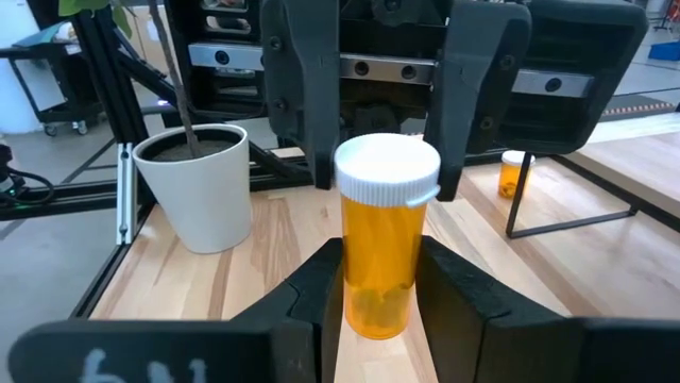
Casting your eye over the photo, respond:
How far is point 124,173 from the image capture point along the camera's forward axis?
1.684 feet

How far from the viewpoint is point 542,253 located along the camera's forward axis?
426mm

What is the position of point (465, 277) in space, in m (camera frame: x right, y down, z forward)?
(0.027, 0.019, 0.075)

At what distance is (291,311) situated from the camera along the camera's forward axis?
0.06 meters

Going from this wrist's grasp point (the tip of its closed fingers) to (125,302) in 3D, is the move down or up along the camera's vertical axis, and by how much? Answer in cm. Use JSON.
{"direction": "down", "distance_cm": 10.8}

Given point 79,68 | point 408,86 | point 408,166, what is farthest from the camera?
point 79,68

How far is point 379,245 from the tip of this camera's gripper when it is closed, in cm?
1.9

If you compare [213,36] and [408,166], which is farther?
[213,36]

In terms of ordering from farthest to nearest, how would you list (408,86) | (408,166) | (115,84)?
(115,84)
(408,86)
(408,166)

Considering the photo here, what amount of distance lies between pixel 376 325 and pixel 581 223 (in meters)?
0.49

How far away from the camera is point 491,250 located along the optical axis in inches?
17.12

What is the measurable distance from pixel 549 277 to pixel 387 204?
0.39 meters

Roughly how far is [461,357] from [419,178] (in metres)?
0.04

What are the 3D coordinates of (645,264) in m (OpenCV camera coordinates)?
(0.359, 0.085, 0.400)

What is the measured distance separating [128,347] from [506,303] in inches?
2.35

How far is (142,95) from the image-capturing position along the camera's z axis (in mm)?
808

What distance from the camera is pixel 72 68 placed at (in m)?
3.40

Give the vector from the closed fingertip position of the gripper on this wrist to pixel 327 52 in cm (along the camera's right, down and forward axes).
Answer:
(-1.6, -6.7, 1.0)

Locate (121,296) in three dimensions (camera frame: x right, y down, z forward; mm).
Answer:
(-258, 121, 395)

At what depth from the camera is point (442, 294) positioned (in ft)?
0.26

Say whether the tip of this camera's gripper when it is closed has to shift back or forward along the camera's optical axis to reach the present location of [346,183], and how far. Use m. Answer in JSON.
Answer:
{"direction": "back", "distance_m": 0.024}

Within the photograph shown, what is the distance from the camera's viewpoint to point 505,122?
0.528 ft

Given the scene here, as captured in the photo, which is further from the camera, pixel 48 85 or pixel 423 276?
pixel 48 85

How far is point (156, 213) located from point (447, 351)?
0.58m

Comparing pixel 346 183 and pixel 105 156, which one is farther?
pixel 105 156

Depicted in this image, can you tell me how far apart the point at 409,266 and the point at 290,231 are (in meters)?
0.41

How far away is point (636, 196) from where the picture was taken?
0.950 ft
